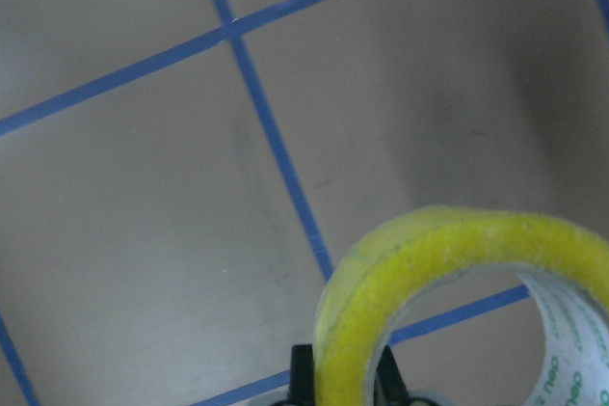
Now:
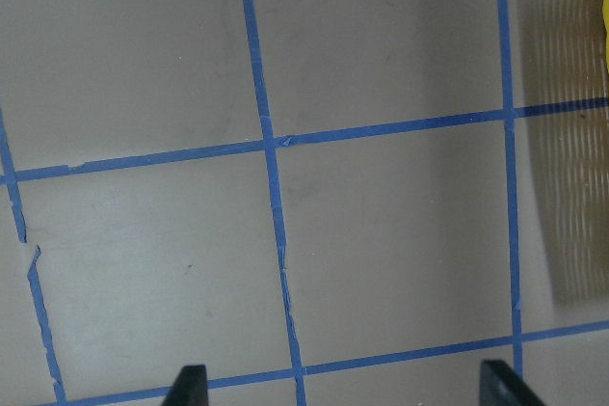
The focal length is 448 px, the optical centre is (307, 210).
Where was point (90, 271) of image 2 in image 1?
out of view
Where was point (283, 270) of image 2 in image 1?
out of view
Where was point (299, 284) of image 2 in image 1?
out of view
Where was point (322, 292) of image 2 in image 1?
out of view
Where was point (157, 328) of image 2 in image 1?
out of view
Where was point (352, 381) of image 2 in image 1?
out of view
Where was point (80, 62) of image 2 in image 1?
[105, 304]
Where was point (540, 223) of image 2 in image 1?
out of view
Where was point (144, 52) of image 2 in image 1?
[177, 274]
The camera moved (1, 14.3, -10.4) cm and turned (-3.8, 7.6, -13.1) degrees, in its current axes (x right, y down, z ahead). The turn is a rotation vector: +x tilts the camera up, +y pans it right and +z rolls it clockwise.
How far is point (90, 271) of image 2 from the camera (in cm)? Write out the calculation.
Same point in image 1: out of view, so can't triangulate
Depth by eye ≈ 44.3 cm
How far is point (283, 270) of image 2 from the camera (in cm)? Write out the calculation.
Same point in image 1: out of view, so can't triangulate
Depth by eye ≈ 45.6 cm
